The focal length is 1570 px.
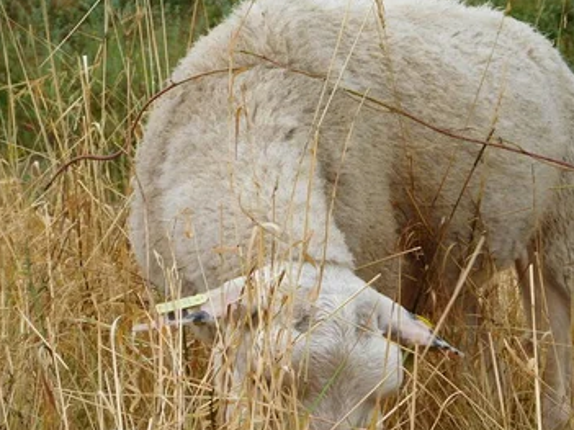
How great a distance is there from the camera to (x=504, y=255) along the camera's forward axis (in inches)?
179

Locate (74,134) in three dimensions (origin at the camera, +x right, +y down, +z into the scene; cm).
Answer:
(-67, -25, 497)

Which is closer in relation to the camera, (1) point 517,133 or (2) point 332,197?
(2) point 332,197

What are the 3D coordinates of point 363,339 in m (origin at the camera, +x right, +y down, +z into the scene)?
(0.16, 0.26, 3.30)

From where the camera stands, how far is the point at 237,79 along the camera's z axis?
395 cm

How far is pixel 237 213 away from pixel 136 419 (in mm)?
525

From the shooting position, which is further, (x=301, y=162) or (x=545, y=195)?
(x=545, y=195)

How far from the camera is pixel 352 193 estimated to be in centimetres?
397

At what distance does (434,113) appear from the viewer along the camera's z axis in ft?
14.1

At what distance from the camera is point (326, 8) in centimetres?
430

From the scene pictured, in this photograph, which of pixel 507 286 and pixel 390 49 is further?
pixel 507 286

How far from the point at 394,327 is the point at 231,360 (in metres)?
0.41

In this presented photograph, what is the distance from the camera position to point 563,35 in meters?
8.14

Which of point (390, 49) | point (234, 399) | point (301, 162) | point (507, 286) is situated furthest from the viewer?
point (507, 286)

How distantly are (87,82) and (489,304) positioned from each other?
139 cm

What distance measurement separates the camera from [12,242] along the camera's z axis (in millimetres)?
4135

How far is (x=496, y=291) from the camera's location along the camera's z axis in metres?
4.83

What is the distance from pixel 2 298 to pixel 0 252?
26 centimetres

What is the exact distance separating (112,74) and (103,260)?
3259mm

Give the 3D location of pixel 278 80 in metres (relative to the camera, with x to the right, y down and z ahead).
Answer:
(-0.02, -0.34, 3.96)

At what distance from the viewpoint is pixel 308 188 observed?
11.2ft

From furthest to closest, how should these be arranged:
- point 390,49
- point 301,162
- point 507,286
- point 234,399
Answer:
point 507,286 → point 390,49 → point 301,162 → point 234,399

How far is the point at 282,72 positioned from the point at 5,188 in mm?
1061
